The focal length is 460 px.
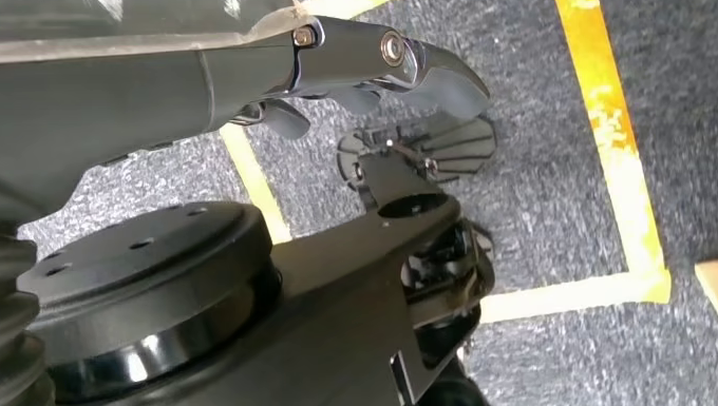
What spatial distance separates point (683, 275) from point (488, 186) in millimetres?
273

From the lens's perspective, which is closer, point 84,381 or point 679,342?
point 84,381

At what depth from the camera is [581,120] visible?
55.1 centimetres

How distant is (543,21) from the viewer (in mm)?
529

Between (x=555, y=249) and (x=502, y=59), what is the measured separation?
0.26 meters

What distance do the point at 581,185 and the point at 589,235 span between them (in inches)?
2.81

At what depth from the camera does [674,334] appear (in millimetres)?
602

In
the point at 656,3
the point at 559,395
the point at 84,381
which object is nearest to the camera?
the point at 84,381

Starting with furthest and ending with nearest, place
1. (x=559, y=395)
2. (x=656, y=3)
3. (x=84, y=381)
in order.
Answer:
1. (x=559, y=395)
2. (x=656, y=3)
3. (x=84, y=381)

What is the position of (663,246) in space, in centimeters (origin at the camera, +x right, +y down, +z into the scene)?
(38.7, 5.5, 56.8)

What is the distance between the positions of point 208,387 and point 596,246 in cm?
57.0

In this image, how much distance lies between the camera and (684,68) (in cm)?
50.0

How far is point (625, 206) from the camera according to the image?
56.6cm

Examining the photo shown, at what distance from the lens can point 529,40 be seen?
540 mm

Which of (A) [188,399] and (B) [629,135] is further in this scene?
(B) [629,135]

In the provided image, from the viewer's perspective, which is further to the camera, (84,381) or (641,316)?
(641,316)

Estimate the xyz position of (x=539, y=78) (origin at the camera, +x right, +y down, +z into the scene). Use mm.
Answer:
(216, -149, 550)

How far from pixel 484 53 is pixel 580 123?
14.5 centimetres

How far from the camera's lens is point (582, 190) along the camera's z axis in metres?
0.58

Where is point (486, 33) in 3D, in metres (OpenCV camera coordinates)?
(0.153, -0.204, 0.553)

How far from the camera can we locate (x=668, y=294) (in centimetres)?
58.7

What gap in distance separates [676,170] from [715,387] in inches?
12.85

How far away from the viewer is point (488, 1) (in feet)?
1.77
